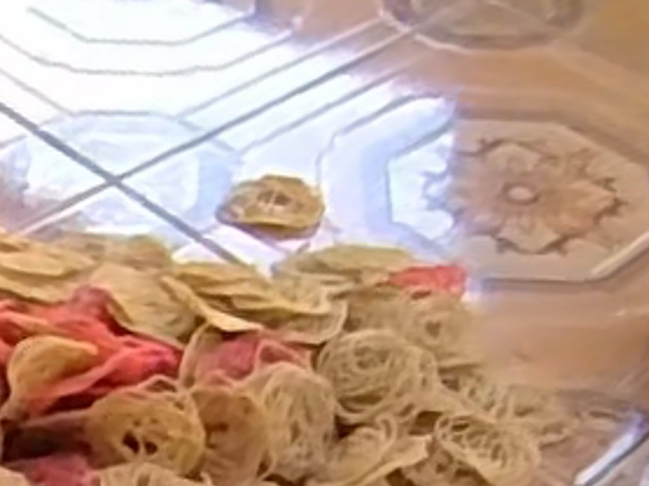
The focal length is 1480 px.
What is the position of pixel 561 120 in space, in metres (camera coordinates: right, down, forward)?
(0.175, -0.090, 1.115)

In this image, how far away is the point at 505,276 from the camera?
95.7 centimetres

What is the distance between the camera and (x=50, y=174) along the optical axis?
1.040 meters

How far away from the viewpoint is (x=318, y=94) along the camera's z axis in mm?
1141

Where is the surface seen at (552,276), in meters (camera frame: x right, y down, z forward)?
(0.148, 0.022, 0.971)

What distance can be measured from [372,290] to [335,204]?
0.141 m

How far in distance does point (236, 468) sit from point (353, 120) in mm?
417

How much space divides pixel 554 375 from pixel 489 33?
0.418m

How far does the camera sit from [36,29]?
1188 millimetres

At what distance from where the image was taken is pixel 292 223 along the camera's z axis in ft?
3.290

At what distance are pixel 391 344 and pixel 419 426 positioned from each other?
0.163ft

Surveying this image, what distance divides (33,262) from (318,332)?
18.0cm

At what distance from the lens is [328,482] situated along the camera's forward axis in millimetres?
761

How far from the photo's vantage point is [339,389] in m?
0.827

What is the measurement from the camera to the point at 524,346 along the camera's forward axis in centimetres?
89.6

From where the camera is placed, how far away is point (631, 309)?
0.938 m

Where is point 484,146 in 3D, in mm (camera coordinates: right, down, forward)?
(115, -69, 1084)
